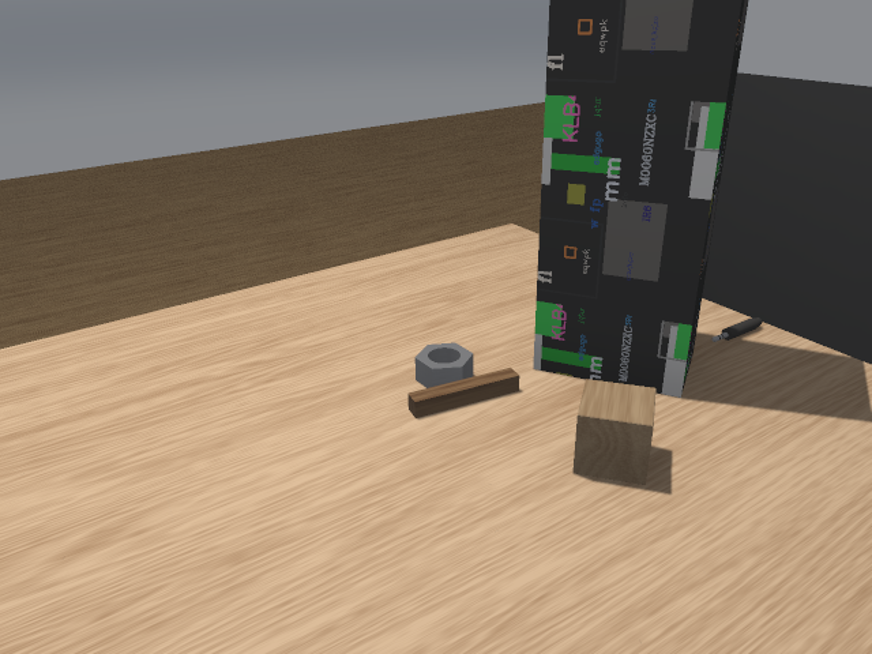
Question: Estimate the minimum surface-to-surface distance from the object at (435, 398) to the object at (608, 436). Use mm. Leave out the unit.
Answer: 56

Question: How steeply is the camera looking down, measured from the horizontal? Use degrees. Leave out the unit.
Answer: 26

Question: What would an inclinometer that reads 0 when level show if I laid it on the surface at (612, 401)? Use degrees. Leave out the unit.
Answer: 0

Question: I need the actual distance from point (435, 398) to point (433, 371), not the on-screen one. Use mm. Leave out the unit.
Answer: 24

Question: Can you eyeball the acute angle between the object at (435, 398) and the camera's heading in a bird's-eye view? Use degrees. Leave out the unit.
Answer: 67

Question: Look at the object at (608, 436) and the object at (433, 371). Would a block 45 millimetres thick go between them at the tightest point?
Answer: Yes

